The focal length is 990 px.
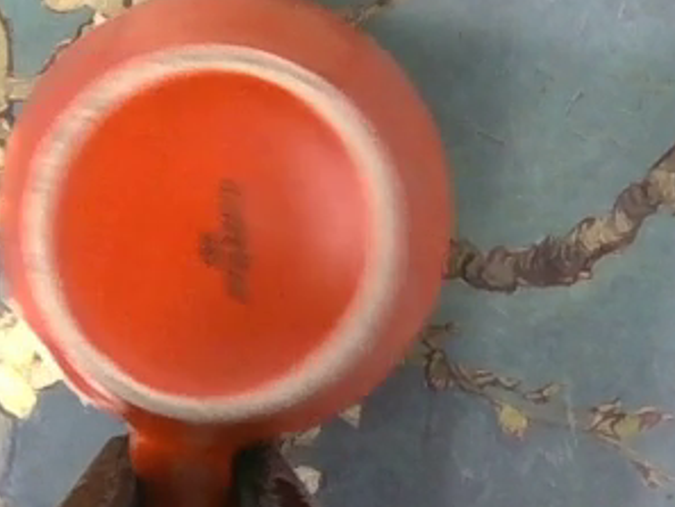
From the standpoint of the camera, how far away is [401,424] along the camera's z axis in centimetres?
15.7

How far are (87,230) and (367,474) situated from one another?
0.228ft

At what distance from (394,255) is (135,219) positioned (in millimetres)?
30

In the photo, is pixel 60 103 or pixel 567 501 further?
pixel 567 501

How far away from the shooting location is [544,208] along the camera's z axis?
0.158m

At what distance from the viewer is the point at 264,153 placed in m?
0.112

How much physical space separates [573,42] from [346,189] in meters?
0.061

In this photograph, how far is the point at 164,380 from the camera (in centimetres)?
11.2

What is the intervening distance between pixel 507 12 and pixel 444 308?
0.150 ft

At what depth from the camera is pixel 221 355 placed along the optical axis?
0.367 feet

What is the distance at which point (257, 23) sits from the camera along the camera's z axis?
0.117 m

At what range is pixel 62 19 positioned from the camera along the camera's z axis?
0.506 ft

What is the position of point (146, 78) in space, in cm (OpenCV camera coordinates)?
(-2.2, -2.0, 11.1)

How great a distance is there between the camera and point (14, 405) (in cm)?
15.5

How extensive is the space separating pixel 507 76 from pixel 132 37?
64mm

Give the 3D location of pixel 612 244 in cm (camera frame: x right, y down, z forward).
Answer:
(4.1, -0.1, 15.8)

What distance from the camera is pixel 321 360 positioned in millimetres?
113

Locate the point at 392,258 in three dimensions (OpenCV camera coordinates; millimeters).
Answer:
(6, 1, 114)

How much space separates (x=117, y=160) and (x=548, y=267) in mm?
75

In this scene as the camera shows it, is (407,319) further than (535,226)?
No

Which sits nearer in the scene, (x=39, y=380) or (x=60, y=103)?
(x=60, y=103)
